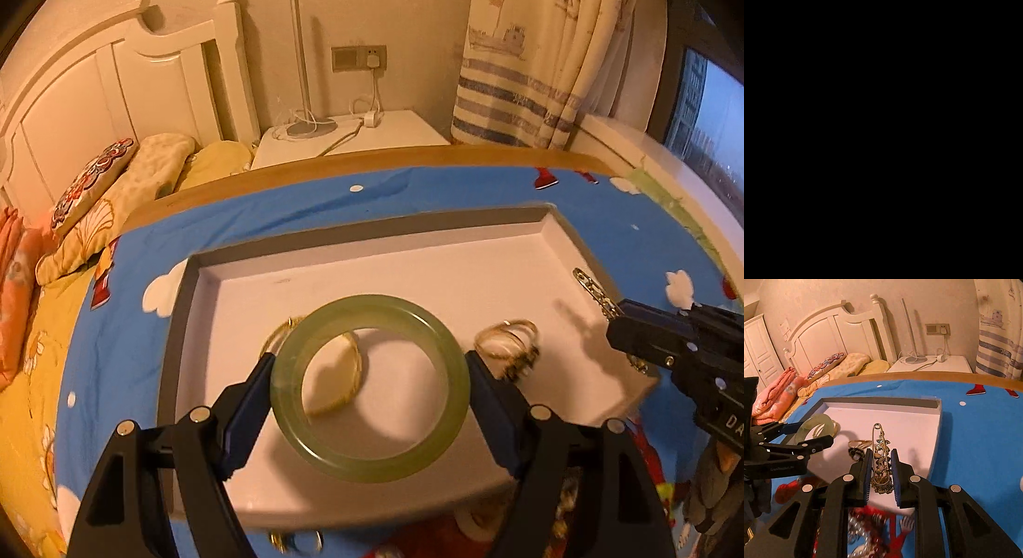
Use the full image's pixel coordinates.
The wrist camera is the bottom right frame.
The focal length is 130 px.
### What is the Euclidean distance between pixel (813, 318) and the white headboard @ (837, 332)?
approximately 35.1 cm

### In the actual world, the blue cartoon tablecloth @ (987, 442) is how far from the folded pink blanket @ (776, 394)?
approximately 125.9 cm

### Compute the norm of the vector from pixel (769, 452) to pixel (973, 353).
approximately 109.4 cm

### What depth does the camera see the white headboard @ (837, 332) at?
approximately 95.0 cm

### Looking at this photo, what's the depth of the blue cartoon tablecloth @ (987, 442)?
approximately 14.6 cm

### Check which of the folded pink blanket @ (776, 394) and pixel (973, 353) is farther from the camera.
the folded pink blanket @ (776, 394)

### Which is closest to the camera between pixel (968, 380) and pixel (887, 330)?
pixel (968, 380)

